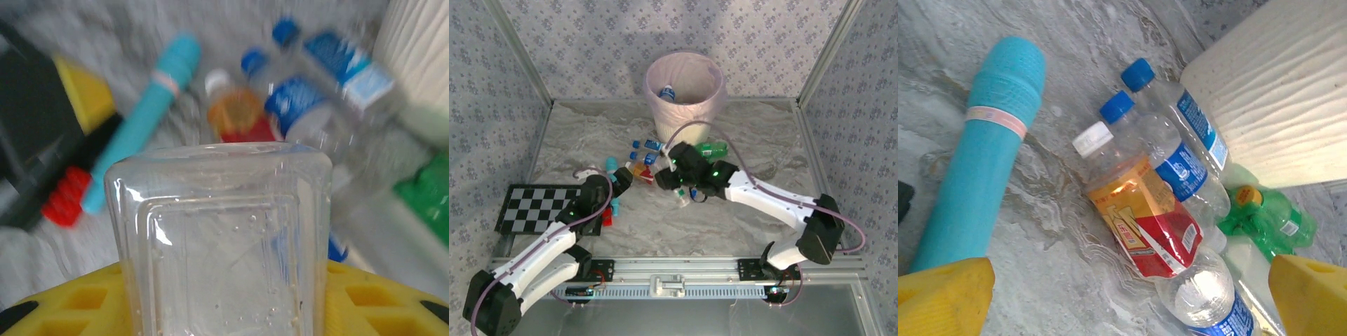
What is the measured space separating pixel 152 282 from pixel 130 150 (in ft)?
0.859

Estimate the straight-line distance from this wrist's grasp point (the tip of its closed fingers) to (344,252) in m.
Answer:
0.155

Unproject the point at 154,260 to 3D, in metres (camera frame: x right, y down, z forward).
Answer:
(-0.017, 0.022, 0.065)

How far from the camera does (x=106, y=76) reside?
0.381 metres

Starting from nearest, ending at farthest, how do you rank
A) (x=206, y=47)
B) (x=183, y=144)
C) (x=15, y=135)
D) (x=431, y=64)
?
1. (x=15, y=135)
2. (x=431, y=64)
3. (x=183, y=144)
4. (x=206, y=47)

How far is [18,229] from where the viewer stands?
1.003ft

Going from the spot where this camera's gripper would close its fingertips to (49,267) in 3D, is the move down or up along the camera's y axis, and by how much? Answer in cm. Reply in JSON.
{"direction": "down", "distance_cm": 7.7}

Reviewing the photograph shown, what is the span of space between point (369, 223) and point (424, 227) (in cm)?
6.0

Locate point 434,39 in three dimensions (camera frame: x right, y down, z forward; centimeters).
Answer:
(15.4, -9.4, 20.0)

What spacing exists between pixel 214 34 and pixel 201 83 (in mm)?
78

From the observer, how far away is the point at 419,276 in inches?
9.54

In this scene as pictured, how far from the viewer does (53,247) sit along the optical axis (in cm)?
31.2

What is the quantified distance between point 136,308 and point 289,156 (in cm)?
5.2

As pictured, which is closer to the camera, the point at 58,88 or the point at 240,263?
the point at 240,263

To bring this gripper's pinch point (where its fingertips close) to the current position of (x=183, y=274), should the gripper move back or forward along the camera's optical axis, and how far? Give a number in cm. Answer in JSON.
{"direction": "back", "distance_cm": 2.8}

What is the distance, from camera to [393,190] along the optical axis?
23.3cm

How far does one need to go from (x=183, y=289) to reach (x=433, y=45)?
0.247m

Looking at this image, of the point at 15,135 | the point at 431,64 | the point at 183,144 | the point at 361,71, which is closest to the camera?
the point at 15,135

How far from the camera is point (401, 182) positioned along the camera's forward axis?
0.237 m

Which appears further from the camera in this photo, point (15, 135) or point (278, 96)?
point (278, 96)

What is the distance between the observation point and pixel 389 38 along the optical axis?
0.256m

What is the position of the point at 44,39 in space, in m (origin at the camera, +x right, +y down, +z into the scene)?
(-0.285, -0.202, 0.427)

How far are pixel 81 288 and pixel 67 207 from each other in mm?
271

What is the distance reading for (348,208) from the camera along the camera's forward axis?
0.271 metres

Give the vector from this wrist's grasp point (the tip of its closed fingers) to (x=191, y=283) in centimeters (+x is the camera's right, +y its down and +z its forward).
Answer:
(-0.9, -0.8, -2.9)

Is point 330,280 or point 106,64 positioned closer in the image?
point 330,280

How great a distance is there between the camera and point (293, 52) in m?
0.283
